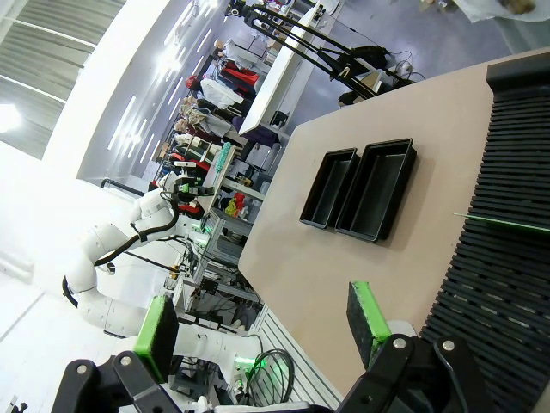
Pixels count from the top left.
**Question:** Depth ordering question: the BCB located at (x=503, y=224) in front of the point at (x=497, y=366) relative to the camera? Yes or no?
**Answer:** No

